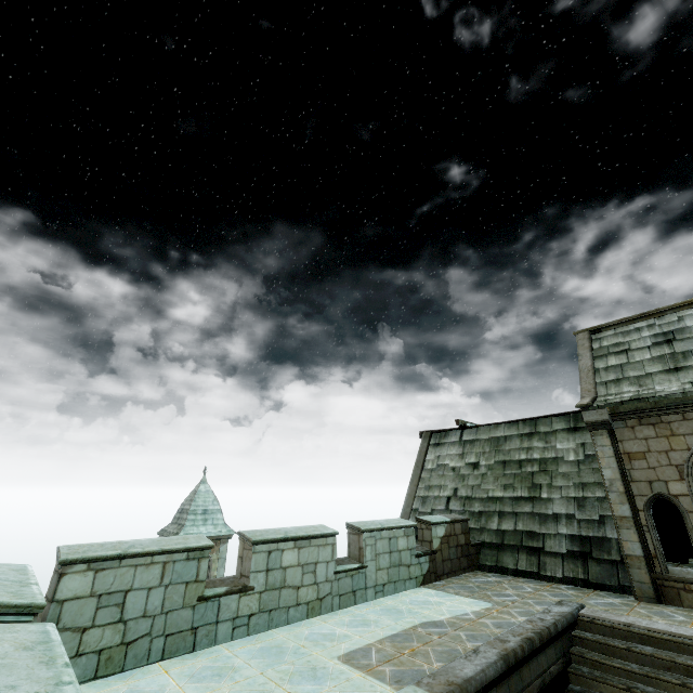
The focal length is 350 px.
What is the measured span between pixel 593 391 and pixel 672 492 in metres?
3.20

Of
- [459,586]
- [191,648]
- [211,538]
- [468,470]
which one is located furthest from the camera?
[211,538]

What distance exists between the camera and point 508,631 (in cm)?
663

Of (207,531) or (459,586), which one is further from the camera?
(207,531)

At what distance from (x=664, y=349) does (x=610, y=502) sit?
502 cm

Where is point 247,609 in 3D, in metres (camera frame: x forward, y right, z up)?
(6.84, -1.95, -5.18)

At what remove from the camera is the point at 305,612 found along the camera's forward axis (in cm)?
761

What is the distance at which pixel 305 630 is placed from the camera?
6.96m

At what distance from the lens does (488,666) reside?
5.34m

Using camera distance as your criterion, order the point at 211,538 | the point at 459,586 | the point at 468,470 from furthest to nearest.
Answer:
the point at 211,538
the point at 468,470
the point at 459,586

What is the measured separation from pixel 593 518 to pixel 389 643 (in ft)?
27.8

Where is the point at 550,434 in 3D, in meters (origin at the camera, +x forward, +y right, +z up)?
(14.12, 8.32, -3.60)

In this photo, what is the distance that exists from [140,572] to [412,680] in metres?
4.66

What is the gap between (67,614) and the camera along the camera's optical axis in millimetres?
5156

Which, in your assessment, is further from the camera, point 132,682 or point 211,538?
point 211,538

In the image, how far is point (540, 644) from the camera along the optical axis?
644cm

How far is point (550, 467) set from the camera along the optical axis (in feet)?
43.1

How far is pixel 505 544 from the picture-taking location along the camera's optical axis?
40.0ft

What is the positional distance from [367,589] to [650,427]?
875cm

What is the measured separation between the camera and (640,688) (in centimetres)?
638

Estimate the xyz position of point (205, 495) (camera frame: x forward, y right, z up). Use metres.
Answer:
(35.91, -14.64, -15.43)

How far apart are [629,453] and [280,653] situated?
10.00 meters
